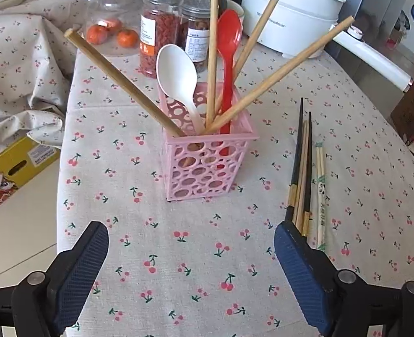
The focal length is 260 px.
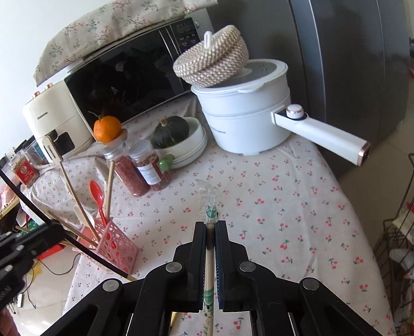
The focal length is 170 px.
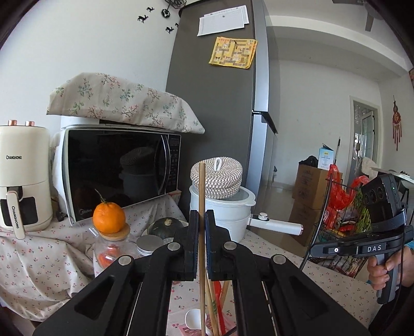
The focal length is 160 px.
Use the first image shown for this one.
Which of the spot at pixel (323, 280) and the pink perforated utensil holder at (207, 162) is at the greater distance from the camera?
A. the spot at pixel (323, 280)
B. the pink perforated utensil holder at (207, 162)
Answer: B
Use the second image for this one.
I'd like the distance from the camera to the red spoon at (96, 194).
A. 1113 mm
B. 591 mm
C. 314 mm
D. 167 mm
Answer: C
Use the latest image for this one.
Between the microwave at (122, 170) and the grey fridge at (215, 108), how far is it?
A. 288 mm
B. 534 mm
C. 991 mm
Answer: B
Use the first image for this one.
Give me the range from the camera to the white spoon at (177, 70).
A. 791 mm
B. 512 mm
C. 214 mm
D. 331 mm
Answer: C
